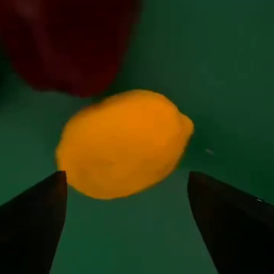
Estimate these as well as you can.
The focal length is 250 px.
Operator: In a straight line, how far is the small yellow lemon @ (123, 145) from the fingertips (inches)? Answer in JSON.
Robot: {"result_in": 0.7}
